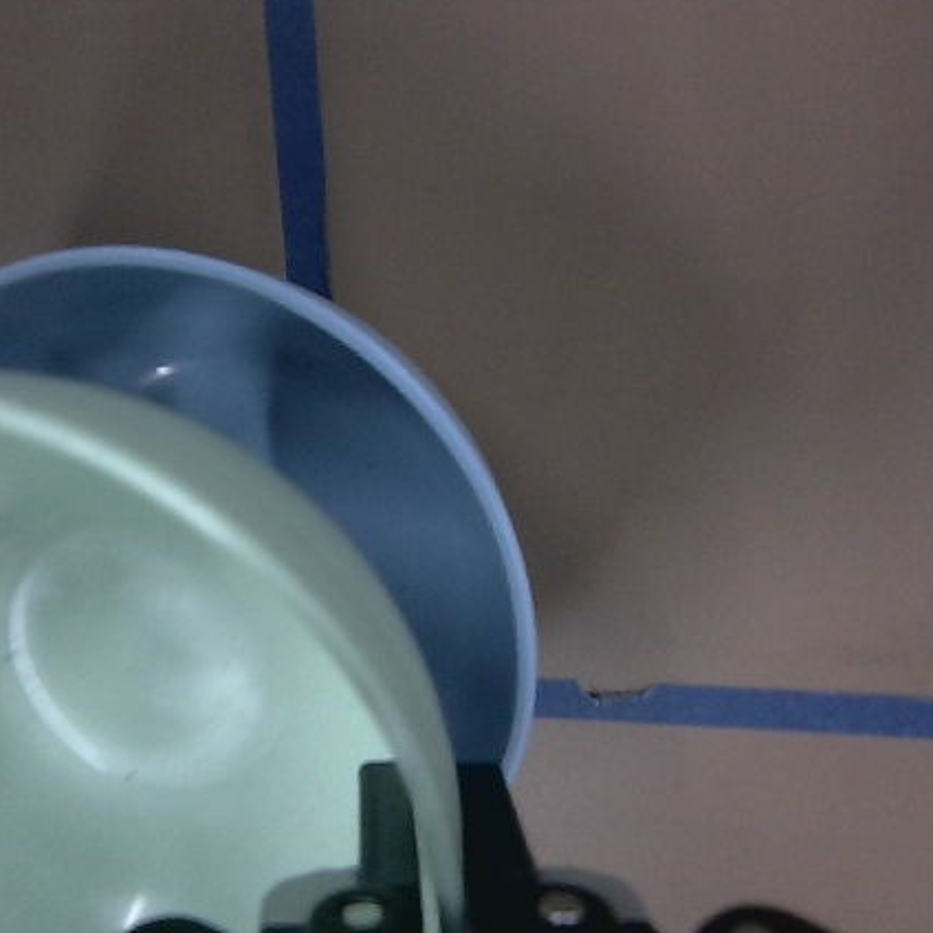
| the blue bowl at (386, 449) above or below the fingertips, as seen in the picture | above |
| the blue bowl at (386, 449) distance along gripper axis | 6 centimeters |
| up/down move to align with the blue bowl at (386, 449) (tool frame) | 5 centimeters up |
